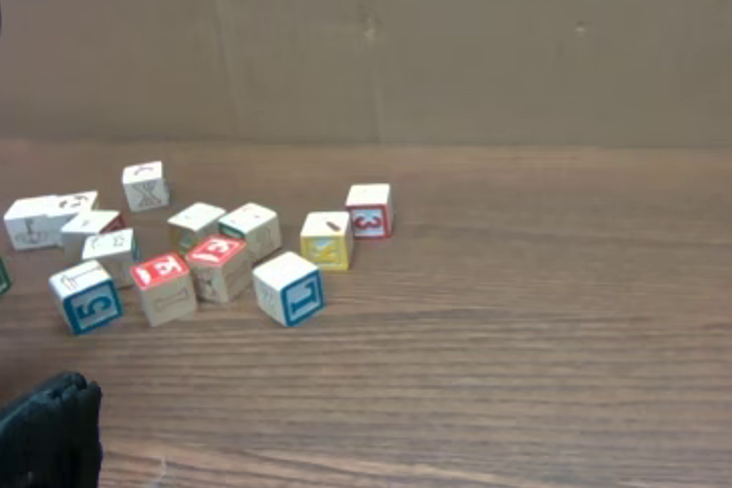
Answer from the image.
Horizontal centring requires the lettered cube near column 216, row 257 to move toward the right.
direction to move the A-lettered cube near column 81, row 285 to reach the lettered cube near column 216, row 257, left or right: right
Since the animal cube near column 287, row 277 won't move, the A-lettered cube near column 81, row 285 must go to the right in the image to meet it.
